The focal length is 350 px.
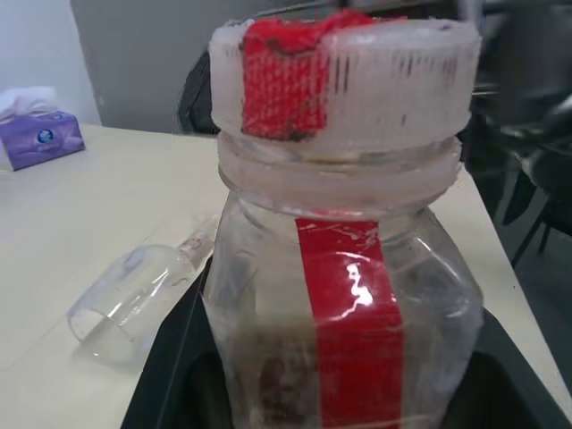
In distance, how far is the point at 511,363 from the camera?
0.199ft

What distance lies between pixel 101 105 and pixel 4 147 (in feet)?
1.05

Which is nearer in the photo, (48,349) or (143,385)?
(143,385)

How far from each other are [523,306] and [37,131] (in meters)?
0.69

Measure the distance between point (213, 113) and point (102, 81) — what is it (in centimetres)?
87.2

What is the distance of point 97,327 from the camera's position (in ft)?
0.93

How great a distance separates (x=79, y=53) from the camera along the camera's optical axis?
0.75 meters

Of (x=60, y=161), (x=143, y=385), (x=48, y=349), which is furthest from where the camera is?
(x=60, y=161)

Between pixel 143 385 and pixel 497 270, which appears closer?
pixel 143 385

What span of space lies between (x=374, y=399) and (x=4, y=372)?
0.30 meters

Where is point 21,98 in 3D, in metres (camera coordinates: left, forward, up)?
(0.436, 0.568, 0.193)

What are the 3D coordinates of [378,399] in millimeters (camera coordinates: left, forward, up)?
(-16, 60, -32)

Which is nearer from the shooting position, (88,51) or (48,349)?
(48,349)

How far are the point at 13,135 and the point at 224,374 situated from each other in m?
0.65

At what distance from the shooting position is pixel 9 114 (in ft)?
1.82

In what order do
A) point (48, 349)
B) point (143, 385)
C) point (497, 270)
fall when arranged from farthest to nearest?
point (497, 270)
point (48, 349)
point (143, 385)

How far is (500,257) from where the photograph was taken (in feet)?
1.22

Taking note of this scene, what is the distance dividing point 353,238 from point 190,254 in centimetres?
31.5

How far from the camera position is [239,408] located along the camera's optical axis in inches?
2.50

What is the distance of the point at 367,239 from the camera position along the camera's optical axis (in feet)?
0.20

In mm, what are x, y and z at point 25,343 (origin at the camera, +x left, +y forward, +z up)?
(205, 270, -100)

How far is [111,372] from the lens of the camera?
25.2cm

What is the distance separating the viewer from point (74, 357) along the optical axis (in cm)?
26.1
